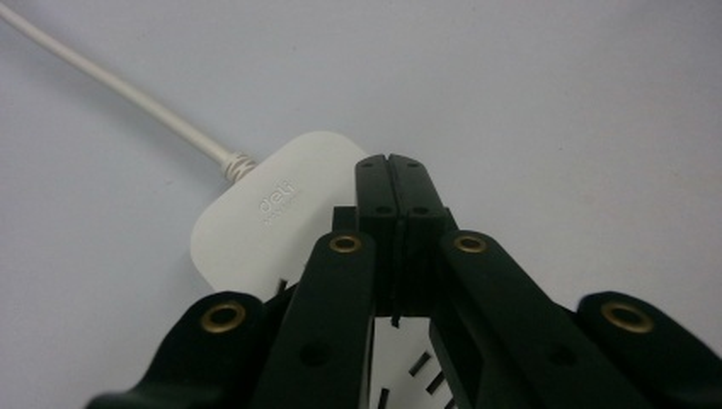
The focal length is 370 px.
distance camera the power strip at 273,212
about 12.2 cm
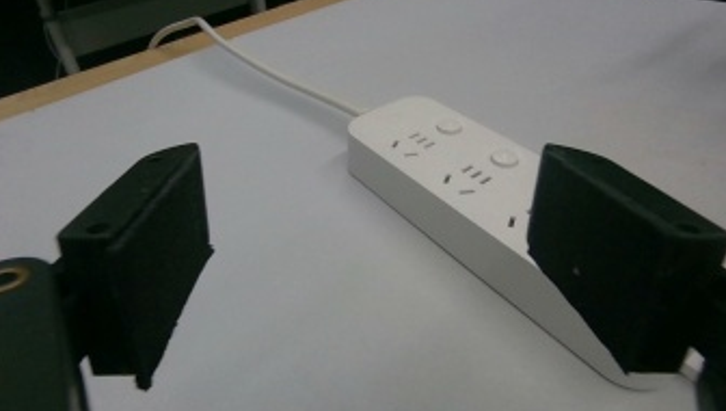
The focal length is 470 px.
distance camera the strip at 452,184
about 25.0 cm
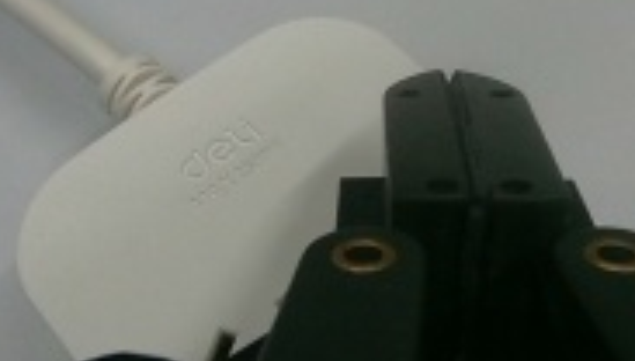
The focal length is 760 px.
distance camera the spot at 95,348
about 10.3 cm
